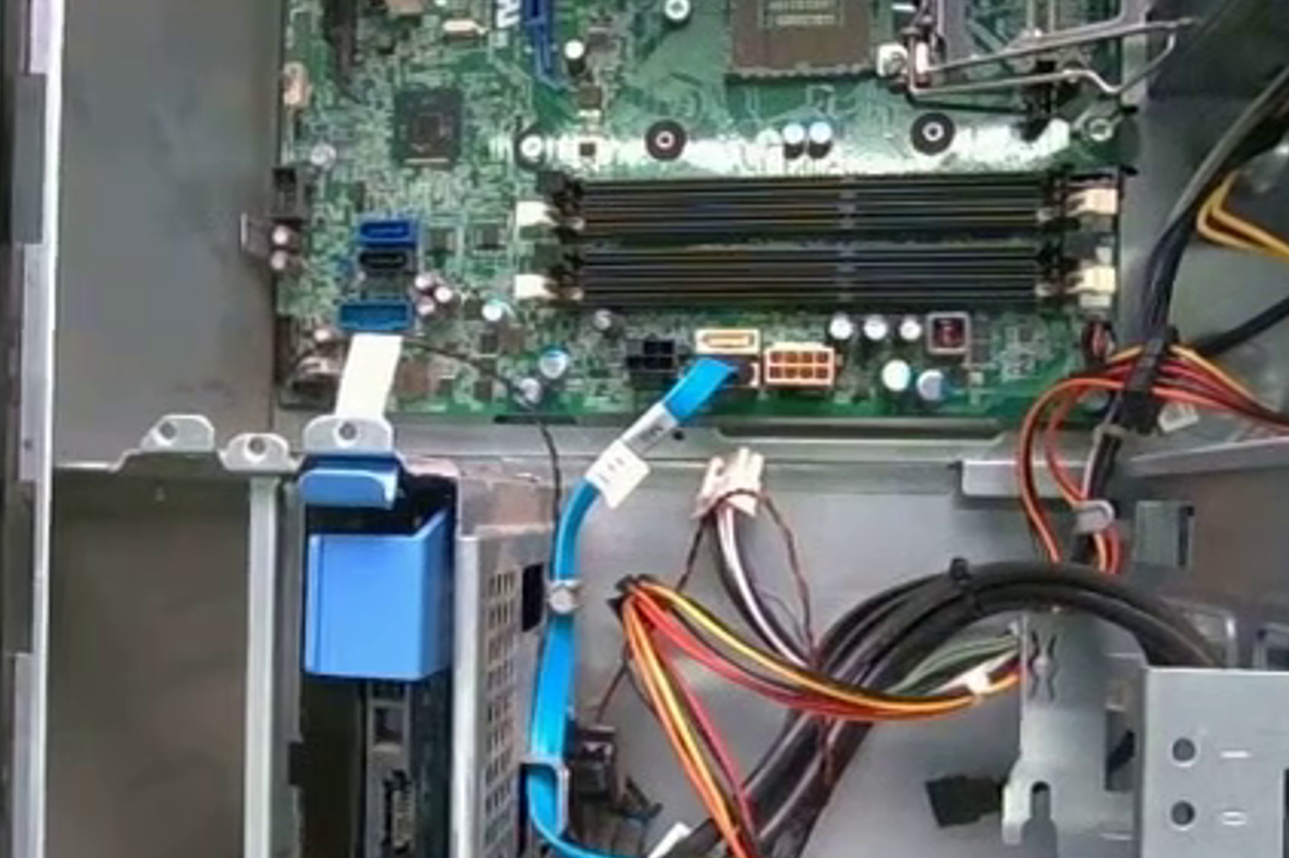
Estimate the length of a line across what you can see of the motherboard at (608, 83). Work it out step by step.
True span ≈ 24.3 cm
Opposite edges: (282, 83), (1131, 83)
Span in the image = 1131 - 282 = 849 px
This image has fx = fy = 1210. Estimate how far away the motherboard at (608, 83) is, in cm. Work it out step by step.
Distance from the camera = focal length × true span / span in the image = 1210 × 24.3 / 849 = 34.6 cm
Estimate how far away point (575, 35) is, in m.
0.356
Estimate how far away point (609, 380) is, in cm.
35.4
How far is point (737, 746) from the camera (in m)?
0.355
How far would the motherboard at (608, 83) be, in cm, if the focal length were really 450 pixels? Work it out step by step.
Distance from the camera = focal length × true span / span in the image = 450 × 24.3 / 849 = 12.9 cm
